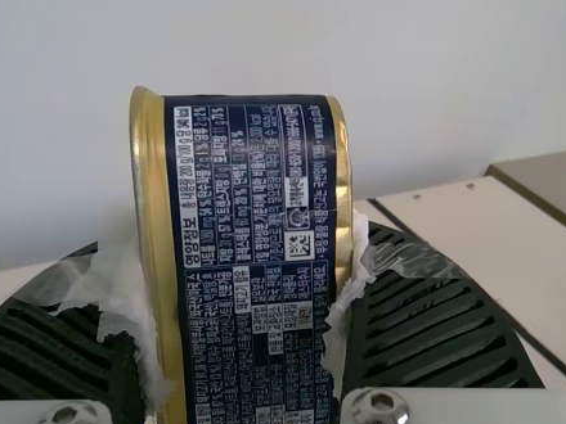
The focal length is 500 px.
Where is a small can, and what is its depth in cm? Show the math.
Position in the image: (243, 177)
Edges: (145, 275), (350, 255)
Apparent size = √((350 - 145)² + (275 - 255)²) = 206 px
Physical size ≈ 4.5 cm
Depth = focal length · physical size / apparent size = 500 · 4.5 / 206 = 10.9 cm
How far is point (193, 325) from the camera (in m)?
0.110
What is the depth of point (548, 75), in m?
0.824
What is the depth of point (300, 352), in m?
0.116
